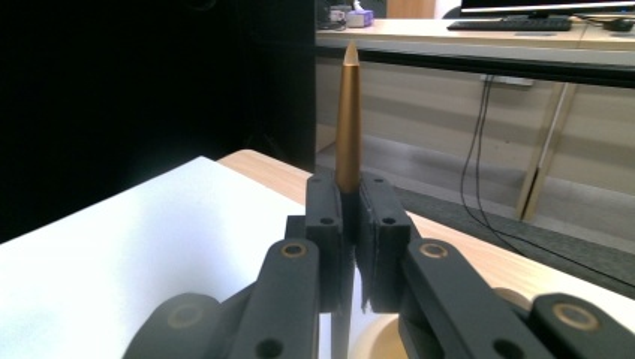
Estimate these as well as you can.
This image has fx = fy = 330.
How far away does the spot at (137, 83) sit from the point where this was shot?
97.6 cm
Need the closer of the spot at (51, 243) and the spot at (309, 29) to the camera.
The spot at (51, 243)
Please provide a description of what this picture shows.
A dark robotic gripper holds a slender, pointed, gold-coloured object upright above a table with a white surface, with an office desk and cables in the background.
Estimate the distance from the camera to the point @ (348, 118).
9.4 cm
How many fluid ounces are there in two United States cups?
There are 16 United States fluid ounces in two United States cups.
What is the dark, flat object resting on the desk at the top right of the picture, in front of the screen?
A computer keyboard
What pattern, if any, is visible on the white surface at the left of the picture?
None; it appears plain
